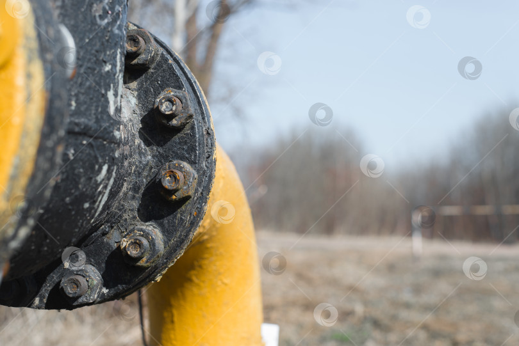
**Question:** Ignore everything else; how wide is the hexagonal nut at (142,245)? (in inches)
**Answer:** About 1.4 in

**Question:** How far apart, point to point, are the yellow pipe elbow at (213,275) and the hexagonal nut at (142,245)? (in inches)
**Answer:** About 9.6 in

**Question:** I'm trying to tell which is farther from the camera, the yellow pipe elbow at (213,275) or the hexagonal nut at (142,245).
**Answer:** The yellow pipe elbow

